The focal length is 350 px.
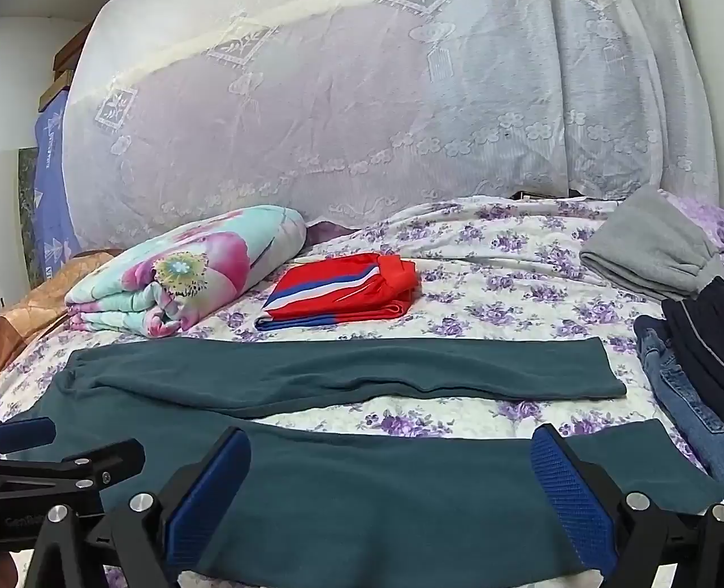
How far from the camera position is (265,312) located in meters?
0.487

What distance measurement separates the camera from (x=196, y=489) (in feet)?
0.230

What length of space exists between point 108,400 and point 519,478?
16.02 inches

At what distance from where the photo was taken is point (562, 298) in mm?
460

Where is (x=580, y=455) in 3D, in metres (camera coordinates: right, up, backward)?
(0.158, -0.114, -0.195)

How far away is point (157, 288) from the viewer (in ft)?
1.509

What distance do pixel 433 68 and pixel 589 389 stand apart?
26.73 inches

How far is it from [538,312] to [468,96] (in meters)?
0.467

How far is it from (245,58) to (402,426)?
2.941 ft

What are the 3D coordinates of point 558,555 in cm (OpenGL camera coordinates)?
(10.7, -14.2, -12.7)

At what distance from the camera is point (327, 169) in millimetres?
773

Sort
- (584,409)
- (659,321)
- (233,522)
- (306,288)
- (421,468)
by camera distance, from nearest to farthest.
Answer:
(233,522), (421,468), (584,409), (659,321), (306,288)

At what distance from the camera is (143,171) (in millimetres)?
835

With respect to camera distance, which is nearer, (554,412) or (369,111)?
(554,412)

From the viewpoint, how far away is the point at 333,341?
0.416m

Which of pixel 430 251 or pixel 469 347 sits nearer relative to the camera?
pixel 469 347

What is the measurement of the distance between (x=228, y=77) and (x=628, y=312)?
98.7 cm

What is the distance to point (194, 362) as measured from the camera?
1.268 feet

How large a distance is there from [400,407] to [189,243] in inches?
18.70

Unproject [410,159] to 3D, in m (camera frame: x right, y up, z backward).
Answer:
(0.099, 0.291, -0.702)

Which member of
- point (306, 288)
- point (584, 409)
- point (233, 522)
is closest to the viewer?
point (233, 522)

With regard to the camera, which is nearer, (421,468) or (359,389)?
(421,468)

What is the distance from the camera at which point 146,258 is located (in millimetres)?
515
